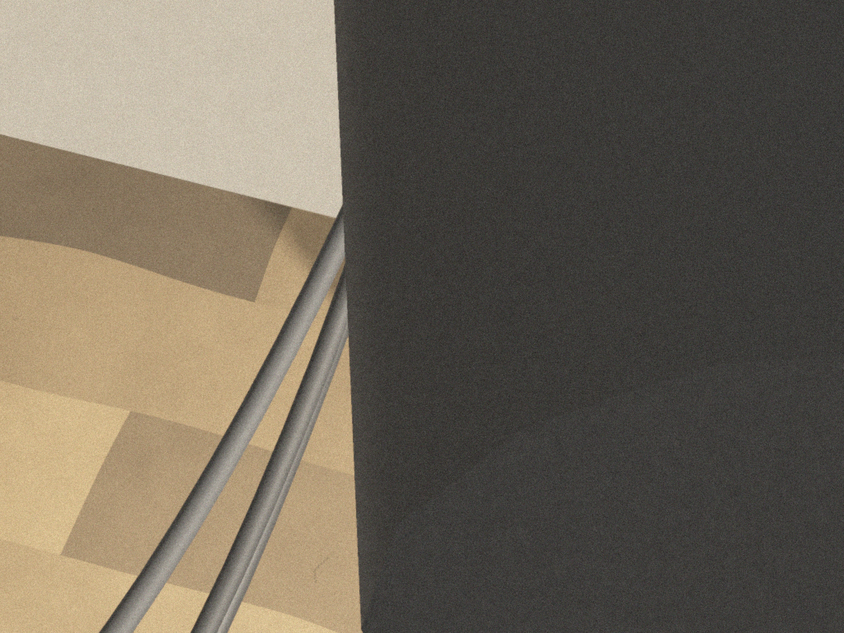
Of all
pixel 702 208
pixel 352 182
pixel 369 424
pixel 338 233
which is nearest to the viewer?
pixel 702 208

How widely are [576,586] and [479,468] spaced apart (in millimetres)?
24

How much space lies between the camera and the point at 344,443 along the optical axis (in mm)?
914

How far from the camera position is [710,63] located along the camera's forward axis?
26.8 cm

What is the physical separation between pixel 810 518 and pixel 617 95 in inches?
1.83

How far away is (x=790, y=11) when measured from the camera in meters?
0.272

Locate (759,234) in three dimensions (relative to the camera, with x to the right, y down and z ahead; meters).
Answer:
(0.032, -0.008, 0.254)

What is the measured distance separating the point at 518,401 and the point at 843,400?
0.030m

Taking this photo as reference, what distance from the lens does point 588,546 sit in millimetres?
268

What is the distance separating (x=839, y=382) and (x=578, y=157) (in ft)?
0.121

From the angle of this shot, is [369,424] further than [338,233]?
No

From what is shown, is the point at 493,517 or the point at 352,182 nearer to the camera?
the point at 493,517

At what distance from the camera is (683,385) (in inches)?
9.74

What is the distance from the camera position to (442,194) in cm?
27.9

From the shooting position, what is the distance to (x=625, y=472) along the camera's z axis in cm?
25.8

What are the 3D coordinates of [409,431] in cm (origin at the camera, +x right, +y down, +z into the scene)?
(-0.1, 1.2, 26.8)

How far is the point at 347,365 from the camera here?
934 mm

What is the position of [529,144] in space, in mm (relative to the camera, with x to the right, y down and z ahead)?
(11, -17, 271)

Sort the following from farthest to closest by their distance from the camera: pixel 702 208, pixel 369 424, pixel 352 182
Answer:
pixel 352 182
pixel 369 424
pixel 702 208

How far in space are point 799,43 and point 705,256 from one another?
0.097 ft

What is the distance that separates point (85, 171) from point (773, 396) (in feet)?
2.494

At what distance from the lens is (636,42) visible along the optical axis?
27.2 centimetres

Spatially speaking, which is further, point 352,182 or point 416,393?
point 352,182
